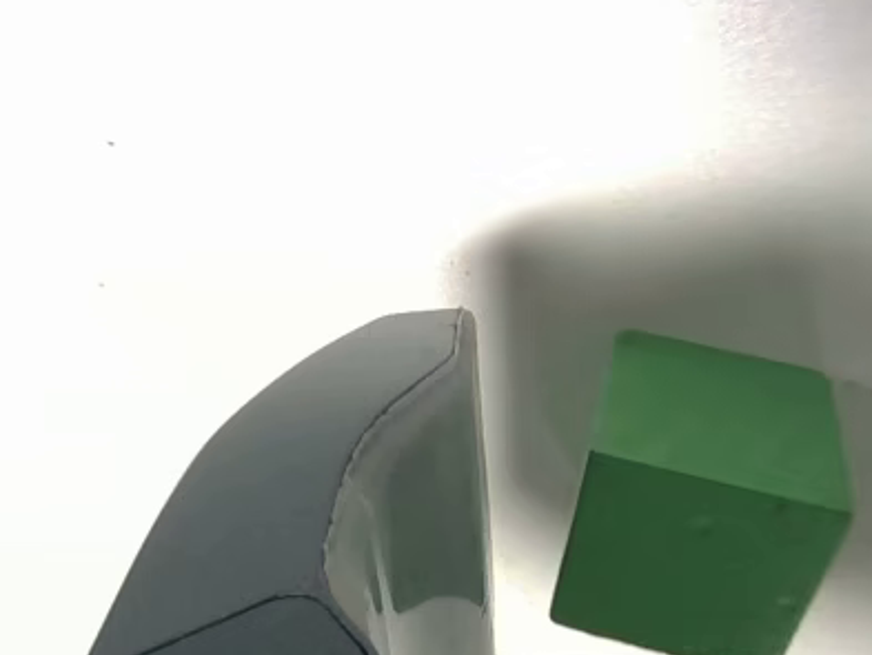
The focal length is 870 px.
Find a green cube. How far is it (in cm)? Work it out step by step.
Position in the image: (715, 496)
Edge pixels: (587, 475), (844, 537)
Size in the image = sqrt((844 - 587)^2 + (537 - 475)^2) = 264 px
Actual size: about 3.9 cm
Depth = focal length * actual size / size in the image = 870 * 3.9 / 264 = 12.9 cm
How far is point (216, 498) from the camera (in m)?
0.09
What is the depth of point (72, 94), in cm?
16.3
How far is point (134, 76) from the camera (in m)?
0.16
